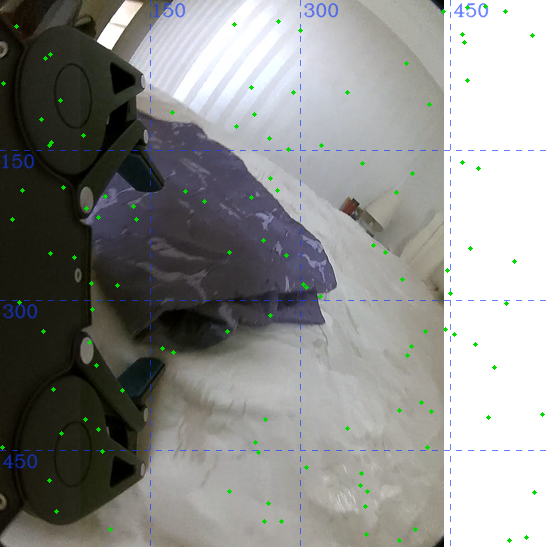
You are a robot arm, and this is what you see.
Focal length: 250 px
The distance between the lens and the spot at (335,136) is 51.6 in.
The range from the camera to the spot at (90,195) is 2.3 in.
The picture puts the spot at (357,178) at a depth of 57.0 in.
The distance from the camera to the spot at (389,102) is 41.6 in.
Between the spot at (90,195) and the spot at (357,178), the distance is 72.1 in.
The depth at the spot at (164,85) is 51.1 in.
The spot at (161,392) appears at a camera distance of 5.1 in.
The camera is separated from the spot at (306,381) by 7.7 in.
